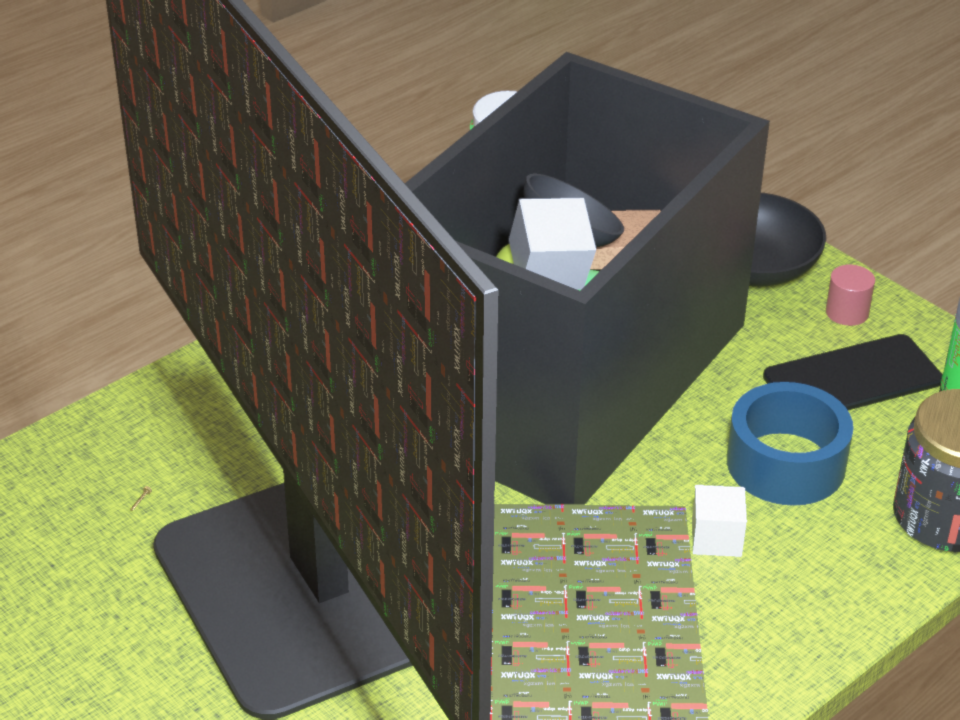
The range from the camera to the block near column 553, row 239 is 147 cm.
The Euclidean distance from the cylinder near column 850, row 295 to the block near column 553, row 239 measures 36 cm.
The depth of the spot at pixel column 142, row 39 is 137 cm.
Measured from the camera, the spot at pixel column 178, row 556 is 148 cm away.
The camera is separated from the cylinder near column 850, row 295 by 170 cm.
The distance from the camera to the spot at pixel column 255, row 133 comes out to 119 cm.
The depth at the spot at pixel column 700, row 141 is 162 cm.
